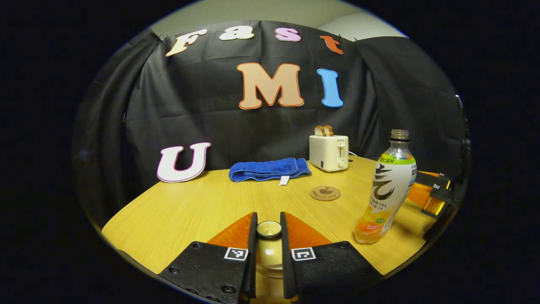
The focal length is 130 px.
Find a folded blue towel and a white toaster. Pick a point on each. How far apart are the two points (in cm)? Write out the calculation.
Folded blue towel: pixel (270, 169), depth ≈ 58.0 cm
White toaster: pixel (329, 152), depth ≈ 53.4 cm
Offset across the image ≈ 26.4 cm
Depth offset = 58.0 − 53.4 = 4.6 cm
Straight-line distance = √(offset across the image² + depth offset²) = √(26.4² + 4.6²) = 26.8 cm
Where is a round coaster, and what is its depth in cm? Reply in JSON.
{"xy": [325, 193], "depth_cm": 36.4}
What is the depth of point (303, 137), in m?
0.773
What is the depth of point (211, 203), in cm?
33.9
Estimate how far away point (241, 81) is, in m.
0.624
